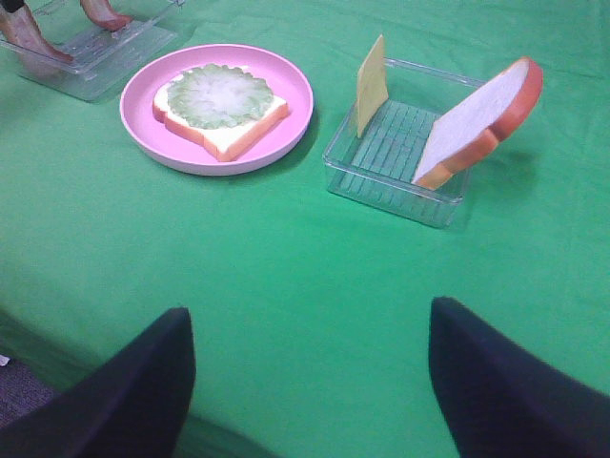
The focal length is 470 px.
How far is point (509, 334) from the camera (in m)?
0.39
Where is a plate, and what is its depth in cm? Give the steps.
Location: (168, 148)
Endpoints: (120, 109), (312, 109)
Apparent span = 312 - 120 = 192 px
Actual span ≈ 20.1 cm
Distance = focal length * actual span / apparent span = 470 * 20.1 / 192 = 49.2 cm
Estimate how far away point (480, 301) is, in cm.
40.4
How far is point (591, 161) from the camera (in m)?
0.53
